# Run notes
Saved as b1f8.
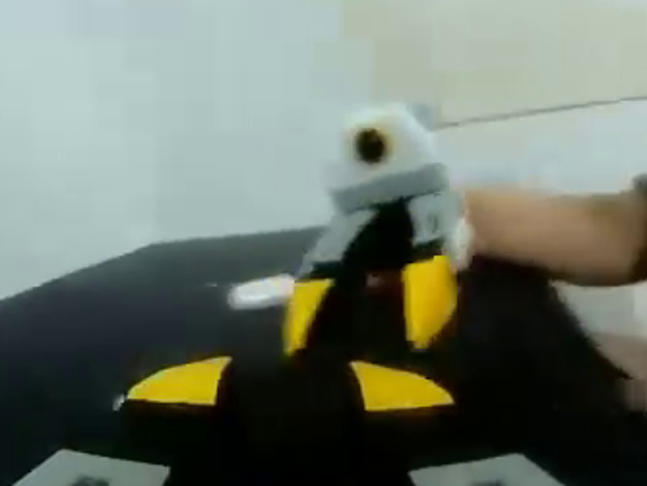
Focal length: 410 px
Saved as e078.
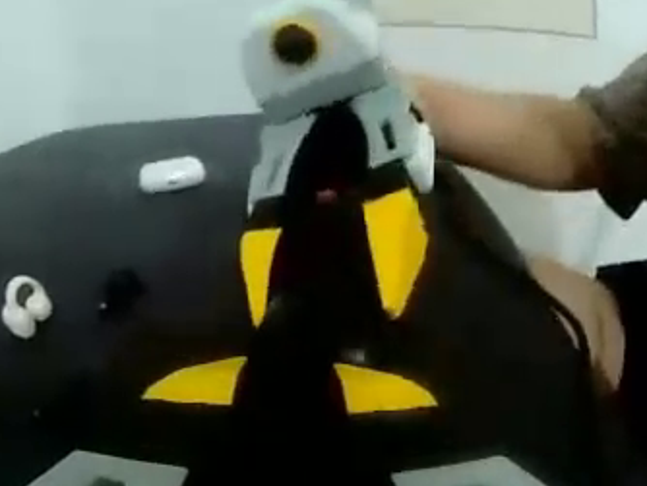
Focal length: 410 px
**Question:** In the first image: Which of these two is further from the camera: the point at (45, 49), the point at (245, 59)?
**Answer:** The point at (245, 59) is deeper.

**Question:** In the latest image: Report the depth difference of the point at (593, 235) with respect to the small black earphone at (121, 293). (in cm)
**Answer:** My estimate is 56.6 centimeters.

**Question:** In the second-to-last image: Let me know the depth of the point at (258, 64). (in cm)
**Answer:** About 71.5 centimeters.

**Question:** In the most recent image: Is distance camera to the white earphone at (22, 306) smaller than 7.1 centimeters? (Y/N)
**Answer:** N

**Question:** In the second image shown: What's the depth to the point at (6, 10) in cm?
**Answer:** 46.5 centimeters, roughly.

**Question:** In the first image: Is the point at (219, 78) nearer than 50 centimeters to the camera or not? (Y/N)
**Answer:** N

